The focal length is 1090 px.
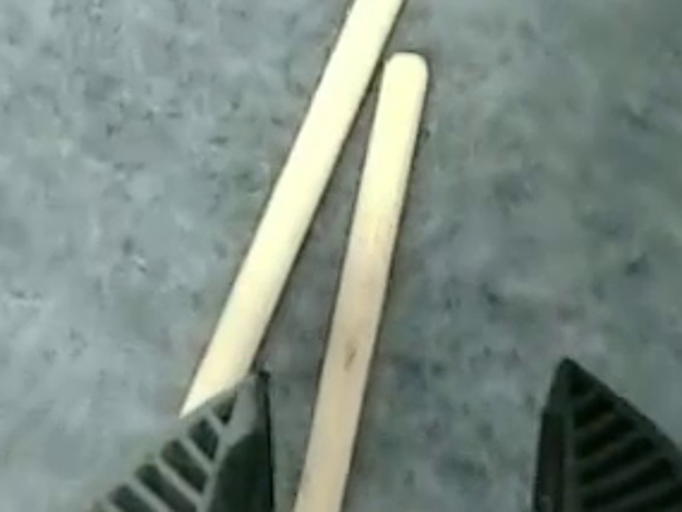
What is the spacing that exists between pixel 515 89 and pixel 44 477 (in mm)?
88

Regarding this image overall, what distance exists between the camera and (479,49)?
0.153m

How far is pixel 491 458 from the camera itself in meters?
0.157

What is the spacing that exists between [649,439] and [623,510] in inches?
0.49

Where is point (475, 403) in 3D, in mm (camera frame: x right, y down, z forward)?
(19, 21, 156)

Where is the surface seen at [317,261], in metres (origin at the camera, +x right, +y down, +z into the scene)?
(-0.003, 0.001, 0.155)

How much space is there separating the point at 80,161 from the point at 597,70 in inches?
2.92

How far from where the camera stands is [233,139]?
0.508ft

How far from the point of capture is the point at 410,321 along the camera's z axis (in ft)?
0.510

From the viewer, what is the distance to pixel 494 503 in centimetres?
15.8

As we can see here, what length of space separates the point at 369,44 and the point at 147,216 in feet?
0.131

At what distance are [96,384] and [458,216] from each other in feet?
0.188

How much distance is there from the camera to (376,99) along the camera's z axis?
153 mm

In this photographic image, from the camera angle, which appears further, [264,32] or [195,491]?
[264,32]

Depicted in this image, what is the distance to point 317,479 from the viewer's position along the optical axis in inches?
6.05

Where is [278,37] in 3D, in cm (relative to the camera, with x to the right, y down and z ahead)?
(-0.9, -3.1, 15.4)

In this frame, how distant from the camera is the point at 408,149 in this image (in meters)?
0.152

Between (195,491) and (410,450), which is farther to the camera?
(410,450)

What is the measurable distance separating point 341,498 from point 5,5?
0.275 ft

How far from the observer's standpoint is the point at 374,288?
15.3 cm
